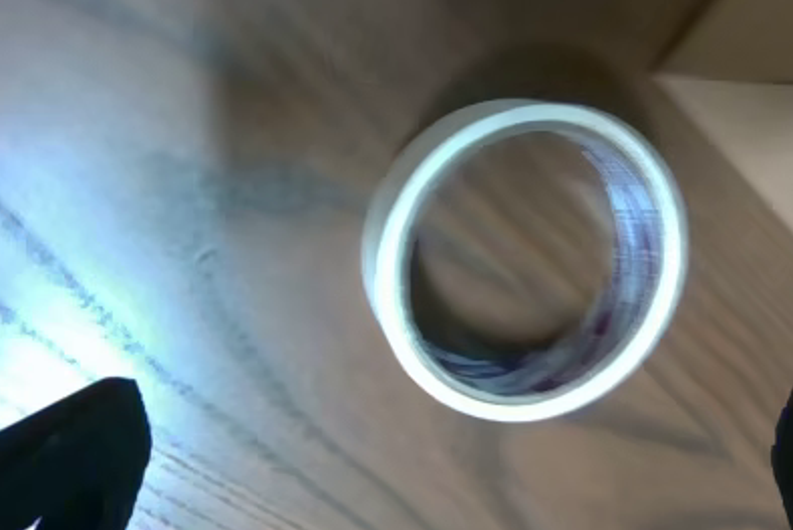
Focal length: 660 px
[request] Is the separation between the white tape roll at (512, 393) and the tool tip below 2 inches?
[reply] No
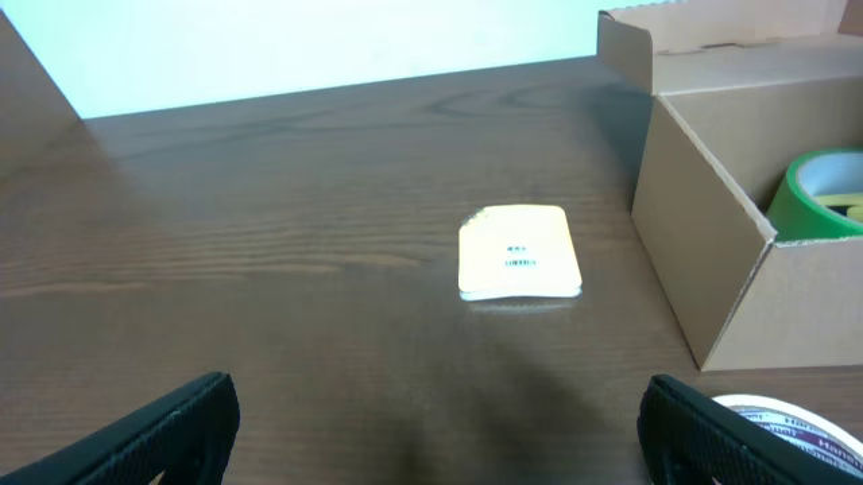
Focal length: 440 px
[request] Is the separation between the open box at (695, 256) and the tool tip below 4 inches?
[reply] No
